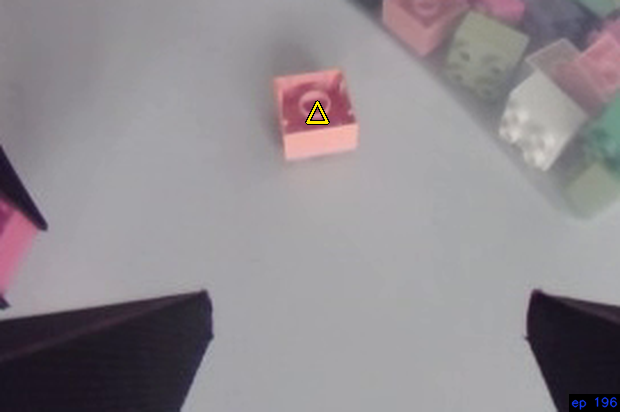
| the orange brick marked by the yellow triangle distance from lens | 22.1 cm. |
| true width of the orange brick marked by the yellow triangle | 3.1 cm. |
